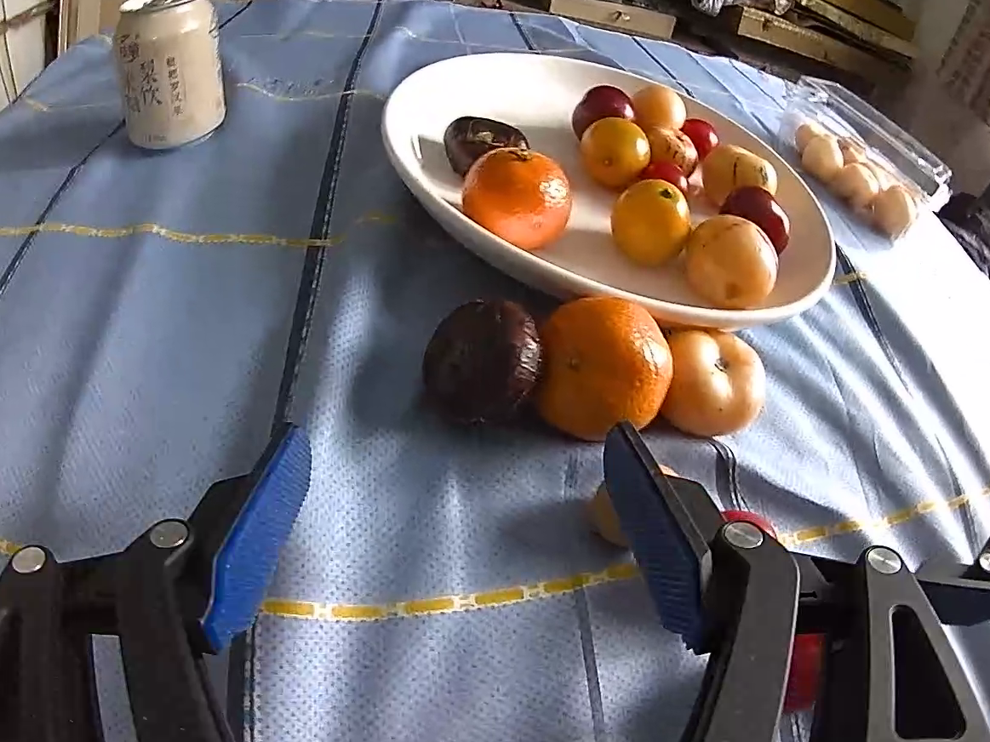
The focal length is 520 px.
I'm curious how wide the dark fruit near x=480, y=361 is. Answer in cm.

3.6 centimeters.

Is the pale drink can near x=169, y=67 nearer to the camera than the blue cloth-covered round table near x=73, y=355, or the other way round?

The blue cloth-covered round table.

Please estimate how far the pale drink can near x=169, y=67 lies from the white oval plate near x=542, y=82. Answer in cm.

24.1 centimeters.

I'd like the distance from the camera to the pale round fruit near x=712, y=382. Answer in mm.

161 millimeters.

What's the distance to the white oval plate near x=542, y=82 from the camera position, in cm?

34.0 centimeters.

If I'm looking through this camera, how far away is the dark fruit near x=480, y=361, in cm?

15.0 centimeters.

